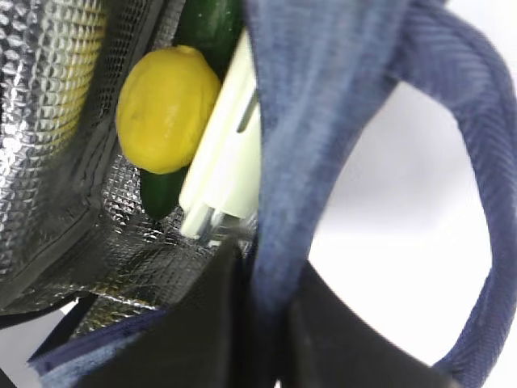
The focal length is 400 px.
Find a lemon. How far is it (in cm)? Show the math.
Pixel: (170, 92)
Endpoints: (140, 167), (187, 46)
Apparent span = sqrt((187 - 140)^2 + (167 - 46)^2) = 130 px
Actual span: about 6.3 cm
Distance = focal length * actual span / apparent span = 400 * 6.3 / 130 = 19.4 cm
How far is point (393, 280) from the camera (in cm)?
23.6
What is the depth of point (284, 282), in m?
0.090
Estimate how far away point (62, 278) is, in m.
0.205
